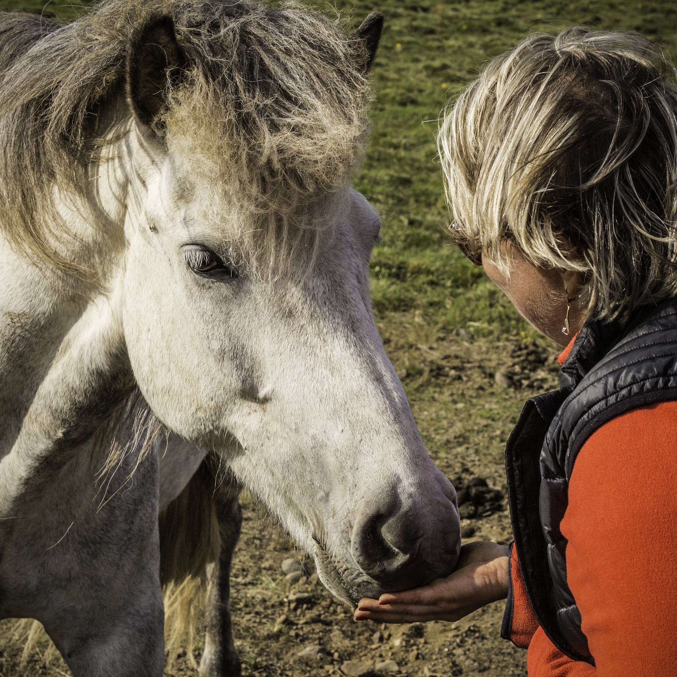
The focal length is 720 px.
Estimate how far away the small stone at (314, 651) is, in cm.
318.4
